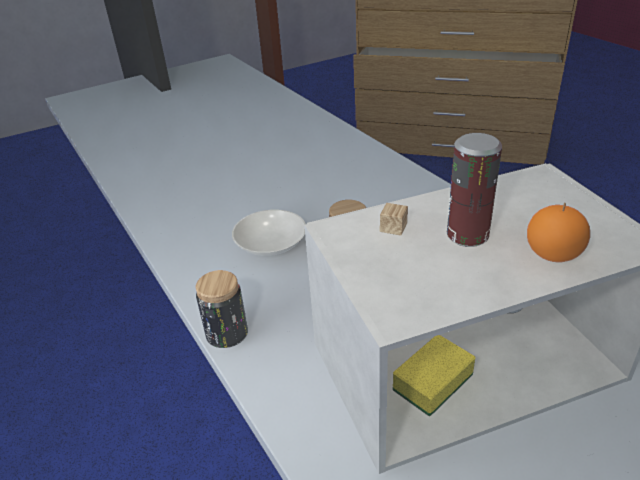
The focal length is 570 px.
### Judging from the image, how far is the bowl at (269, 232) from the sponge at (433, 374)?
49.6 centimetres

### Tell me the distance from the camera to the bowl at (269, 232).
116.2 centimetres

### Depth estimate for the sponge at (433, 374), please.
78.8 centimetres

### 90 centimetres — is the can at (473, 188) closer than that to the camera?
yes

### Figure out the depth difference between the spot at (267, 68) and the closer spot at (172, 381)
90.6 centimetres

### Distance of the spot at (419, 388) from camera < 40 centimetres?
no

### Which is nearer in depth, the spot at (527, 37) or the cube at (393, 219)?
the cube at (393, 219)

### Quick sanity check: the spot at (530, 360) more than 30 centimetres out from the camera?
yes

